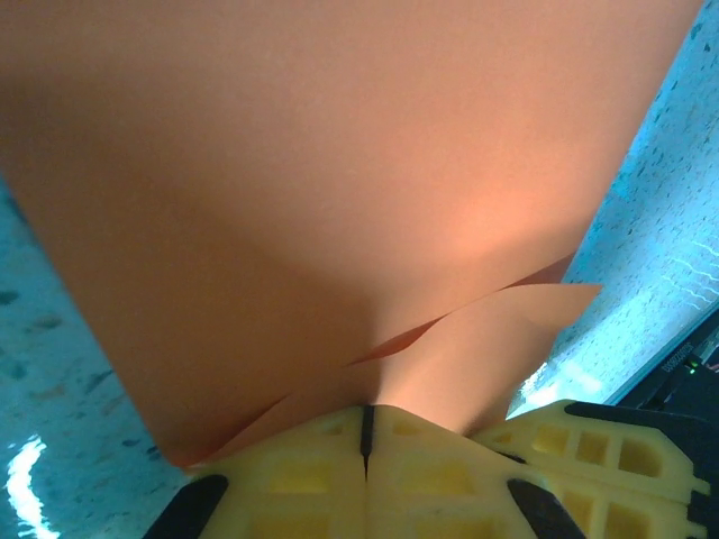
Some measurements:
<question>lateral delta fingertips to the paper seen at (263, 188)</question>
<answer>1.2 centimeters to the left</answer>
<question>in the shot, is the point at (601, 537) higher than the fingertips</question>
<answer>no</answer>
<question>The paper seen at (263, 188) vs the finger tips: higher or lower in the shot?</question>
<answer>higher</answer>
